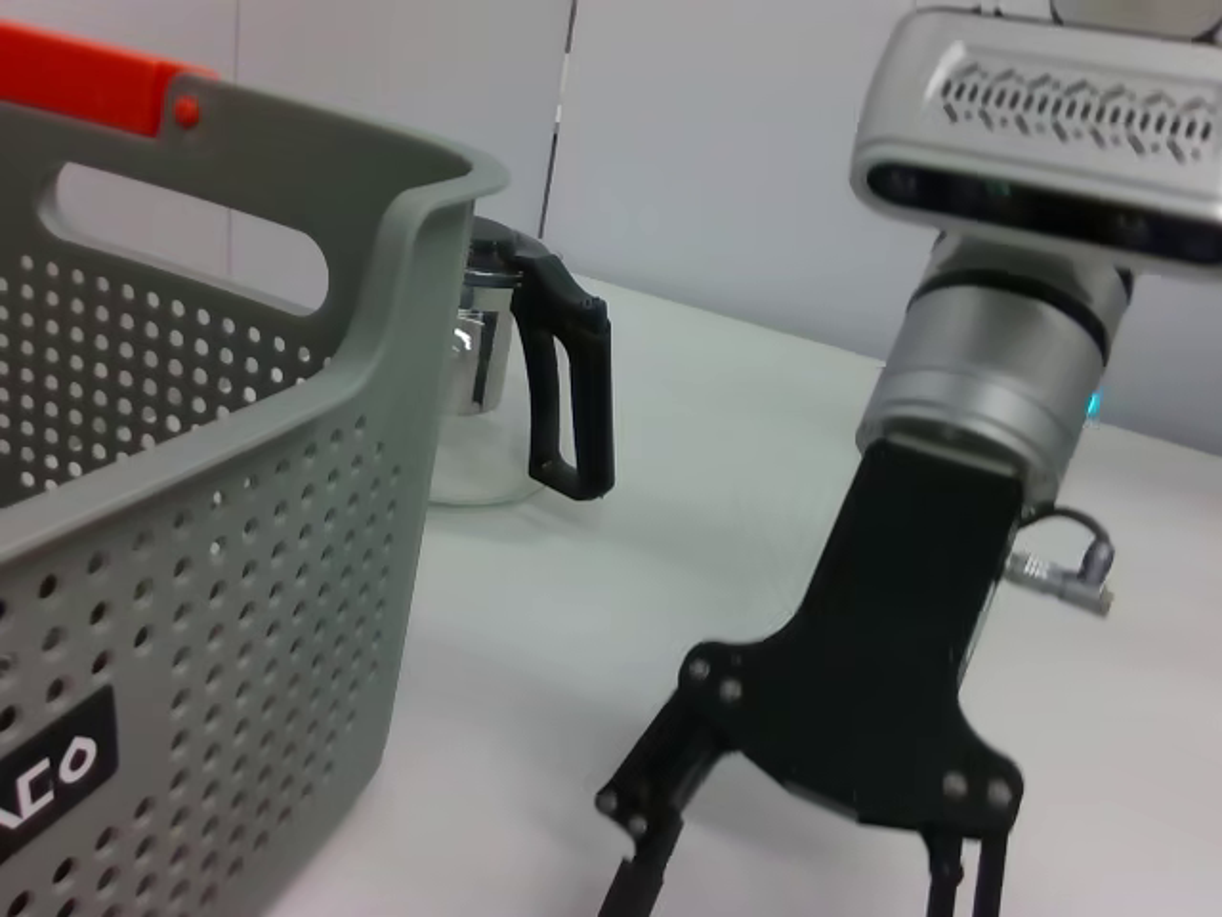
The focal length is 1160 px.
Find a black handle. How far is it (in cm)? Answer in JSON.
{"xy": [554, 310], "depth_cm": 49.4}
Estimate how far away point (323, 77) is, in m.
0.628
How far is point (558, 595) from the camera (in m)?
0.485
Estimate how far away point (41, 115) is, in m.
0.365
